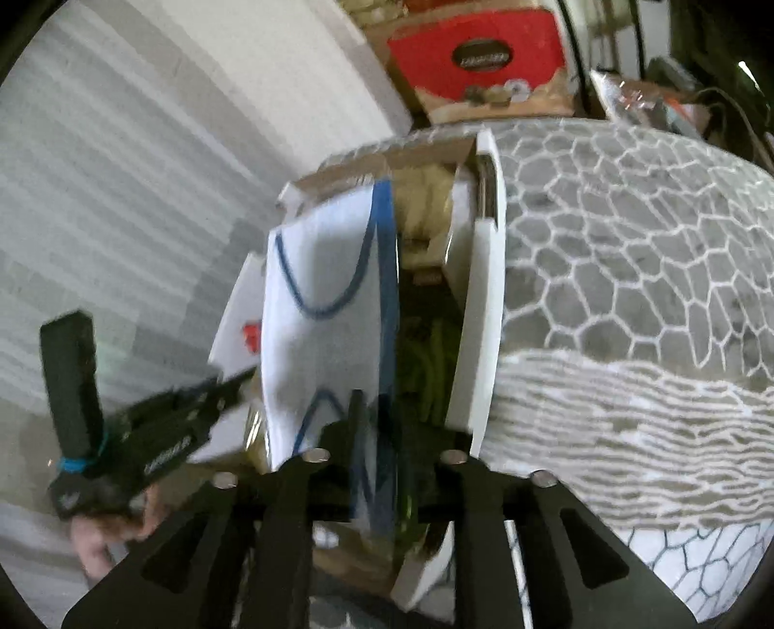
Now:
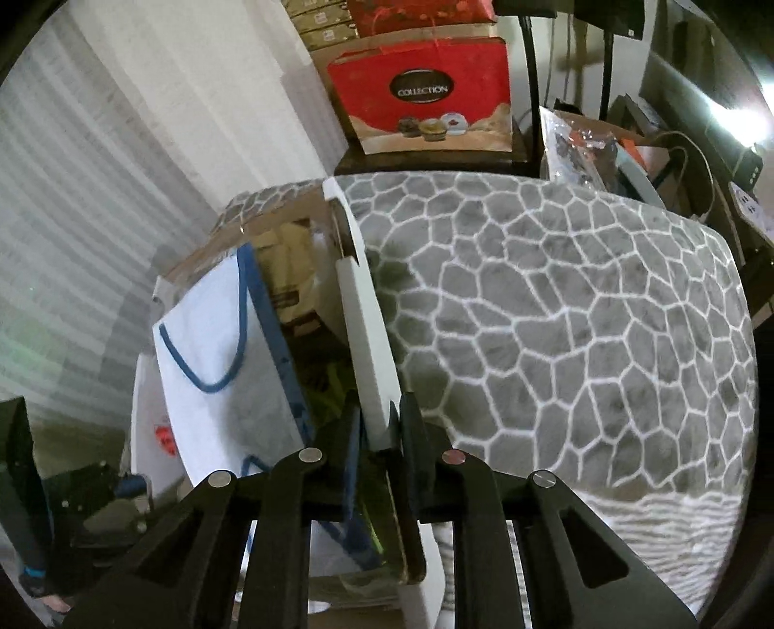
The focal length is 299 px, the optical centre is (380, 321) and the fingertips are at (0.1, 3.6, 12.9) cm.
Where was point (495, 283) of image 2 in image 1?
[623, 205]
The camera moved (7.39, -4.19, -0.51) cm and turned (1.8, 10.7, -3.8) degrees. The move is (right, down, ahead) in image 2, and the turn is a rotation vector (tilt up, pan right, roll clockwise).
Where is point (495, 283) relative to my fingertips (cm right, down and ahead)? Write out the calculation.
Match in image 1: (623, 205)
Lens distortion: too large to triangulate
Depth ≈ 18.7 cm
Right of the camera ≈ 7.6 cm
Down from the camera ≈ -2.5 cm
Offset = (right, down, depth) − fingertips = (7.6, -2.5, 18.7) − (0.1, 3.6, 12.9) = (7.5, -6.1, 5.8) cm
Between the fingers? no
